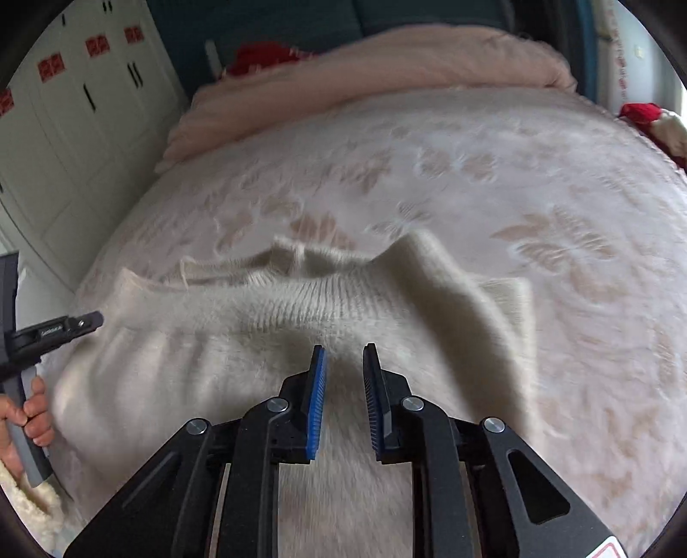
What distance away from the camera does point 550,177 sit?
0.260 meters

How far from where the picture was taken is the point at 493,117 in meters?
0.424

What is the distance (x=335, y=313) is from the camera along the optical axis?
0.176 m

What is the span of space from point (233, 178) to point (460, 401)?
1.769 feet

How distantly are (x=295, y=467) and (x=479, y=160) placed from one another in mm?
403

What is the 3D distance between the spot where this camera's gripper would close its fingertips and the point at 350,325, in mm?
39

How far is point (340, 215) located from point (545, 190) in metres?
0.264

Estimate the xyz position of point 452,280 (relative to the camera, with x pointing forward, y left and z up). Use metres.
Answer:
(0.153, -0.066, 0.005)

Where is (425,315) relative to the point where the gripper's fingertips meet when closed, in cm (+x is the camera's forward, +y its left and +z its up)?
(2.9, -4.8, 2.0)

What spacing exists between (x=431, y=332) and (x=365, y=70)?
833 millimetres

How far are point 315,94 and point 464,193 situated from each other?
64.3 centimetres

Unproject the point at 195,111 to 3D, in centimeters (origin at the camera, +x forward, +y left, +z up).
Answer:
(72.5, 57.3, 67.4)

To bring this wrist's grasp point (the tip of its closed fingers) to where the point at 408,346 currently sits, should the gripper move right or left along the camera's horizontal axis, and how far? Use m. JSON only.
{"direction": "right", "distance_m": 0.036}

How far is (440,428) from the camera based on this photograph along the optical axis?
64 mm

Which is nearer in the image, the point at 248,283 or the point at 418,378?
the point at 418,378

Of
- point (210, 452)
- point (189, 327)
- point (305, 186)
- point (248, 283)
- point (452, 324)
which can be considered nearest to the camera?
point (210, 452)

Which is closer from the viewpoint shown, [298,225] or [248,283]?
[248,283]

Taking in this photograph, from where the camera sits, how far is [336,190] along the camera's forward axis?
33.1 centimetres

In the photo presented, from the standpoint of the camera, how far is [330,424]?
0.436 ft

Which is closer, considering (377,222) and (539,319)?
(539,319)

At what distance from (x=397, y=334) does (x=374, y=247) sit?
0.112m

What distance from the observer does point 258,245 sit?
29.9 cm

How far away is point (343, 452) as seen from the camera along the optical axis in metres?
0.122

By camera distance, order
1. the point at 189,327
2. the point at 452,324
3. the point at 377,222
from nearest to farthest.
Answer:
the point at 452,324 < the point at 189,327 < the point at 377,222

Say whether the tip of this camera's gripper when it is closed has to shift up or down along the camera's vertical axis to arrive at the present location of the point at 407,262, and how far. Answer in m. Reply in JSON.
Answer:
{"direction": "up", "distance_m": 0.053}

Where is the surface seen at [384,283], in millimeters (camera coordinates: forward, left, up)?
(184, -27, 3)

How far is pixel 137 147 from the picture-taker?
108.2cm
